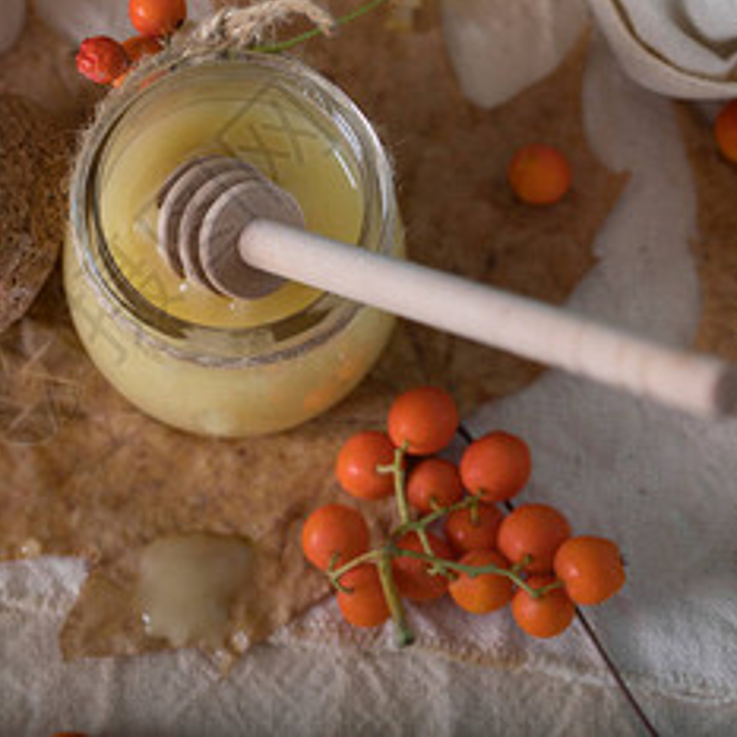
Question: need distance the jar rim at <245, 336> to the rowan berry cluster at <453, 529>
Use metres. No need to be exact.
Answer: 0.09 meters

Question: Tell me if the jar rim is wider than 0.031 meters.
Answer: yes

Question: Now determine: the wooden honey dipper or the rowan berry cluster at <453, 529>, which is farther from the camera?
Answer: the rowan berry cluster

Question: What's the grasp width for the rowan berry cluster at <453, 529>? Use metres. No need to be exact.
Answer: 0.07 meters

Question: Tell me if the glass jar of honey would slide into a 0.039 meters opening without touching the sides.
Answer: no

